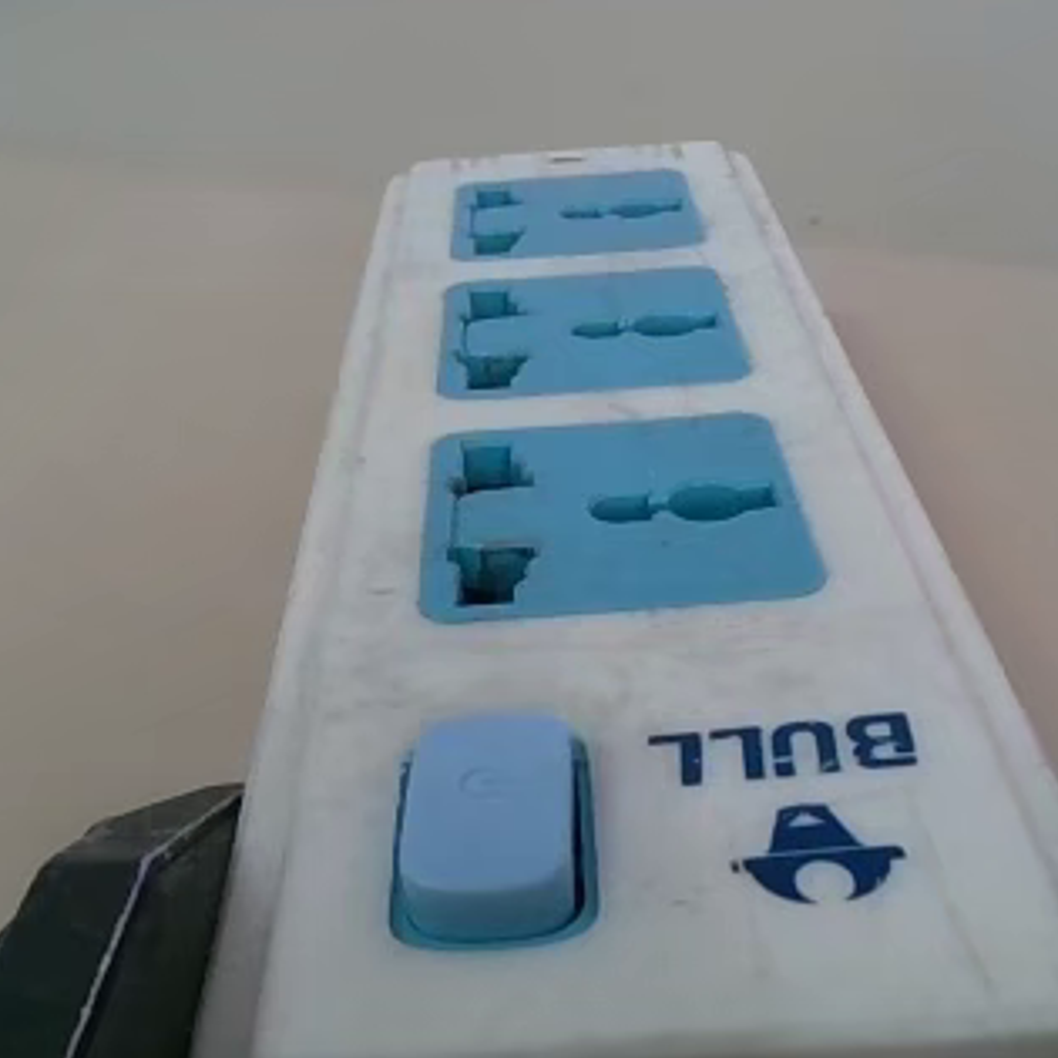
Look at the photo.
[request] If the power strip seen at (676, 945) slides left in the image, does the sideways gap between it and the light-blue switch seen at (492, 777) get smaller?
[reply] Yes.
[request] In the camera view, does sliding the power strip seen at (676, 945) toward the light-blue switch seen at (492, 777) mean moving it left or right?
[reply] Left.
